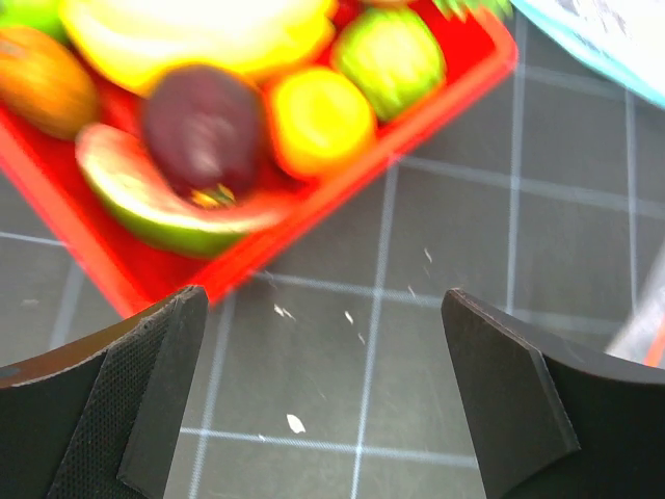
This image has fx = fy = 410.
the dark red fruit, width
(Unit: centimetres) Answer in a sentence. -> In reality, the dark red fruit is 6.7cm wide.
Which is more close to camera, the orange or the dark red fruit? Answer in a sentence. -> Comparing the orange with the dark red fruit, the nearer to the camera is the dark red fruit.
